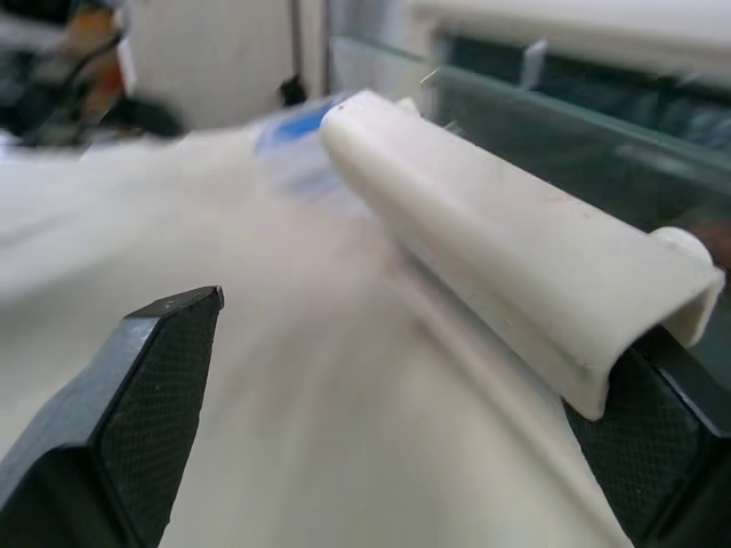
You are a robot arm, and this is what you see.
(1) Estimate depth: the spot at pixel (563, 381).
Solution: Approximately 7.8 cm.
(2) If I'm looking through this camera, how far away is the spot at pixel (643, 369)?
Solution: Approximately 6.6 cm.
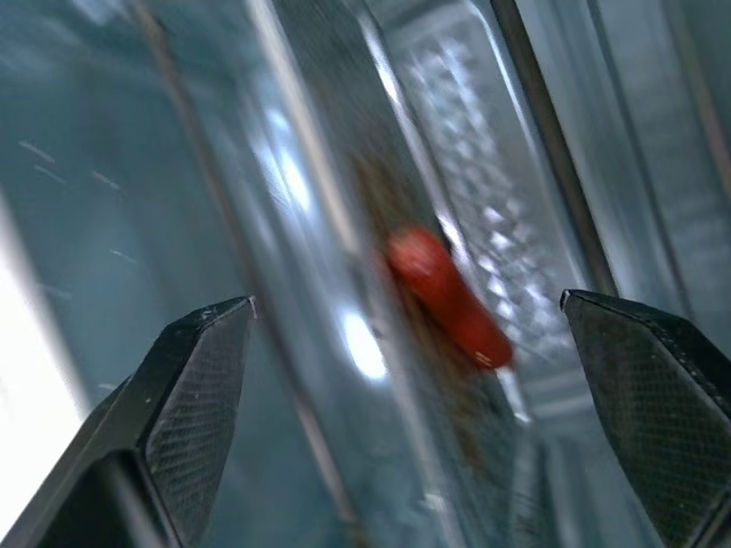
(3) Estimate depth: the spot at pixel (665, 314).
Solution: Approximately 7.7 cm.
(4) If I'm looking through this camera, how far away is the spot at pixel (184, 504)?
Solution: Approximately 6.5 cm.
